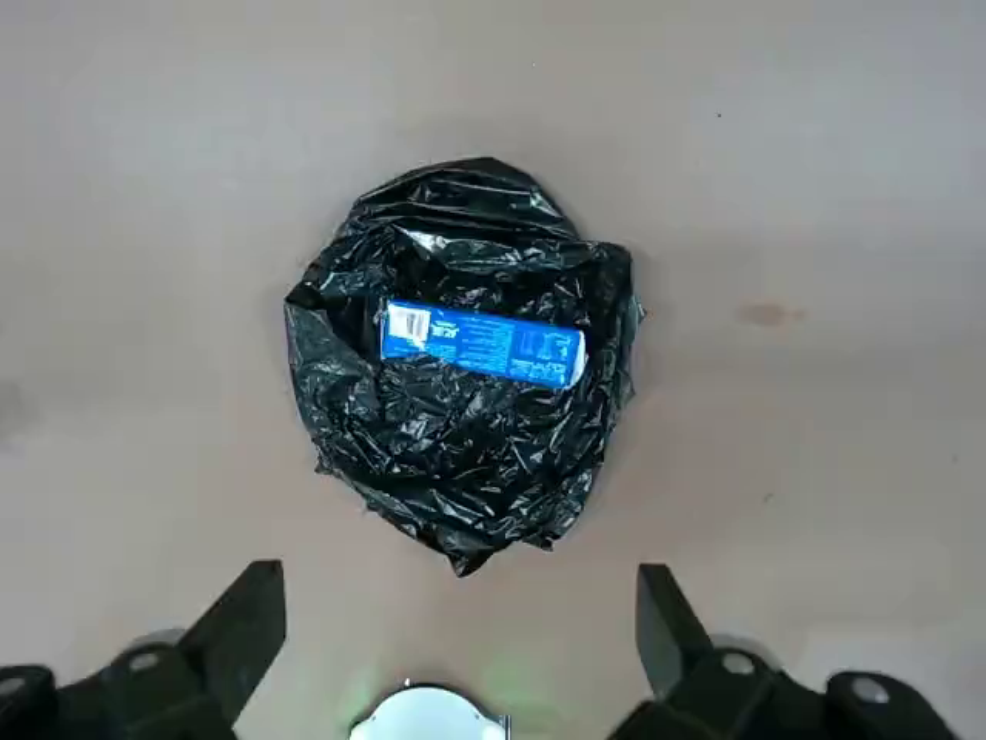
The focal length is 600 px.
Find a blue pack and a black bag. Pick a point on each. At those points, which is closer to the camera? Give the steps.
Blue pack: pixel (481, 343), depth ≈ 53.3 cm
Black bag: pixel (473, 461), depth ≈ 62.8 cm
Comparison: 53.3 < 62.8
Answer: blue pack
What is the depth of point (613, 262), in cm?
54.5
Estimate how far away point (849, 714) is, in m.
0.086
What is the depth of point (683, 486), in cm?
65.0
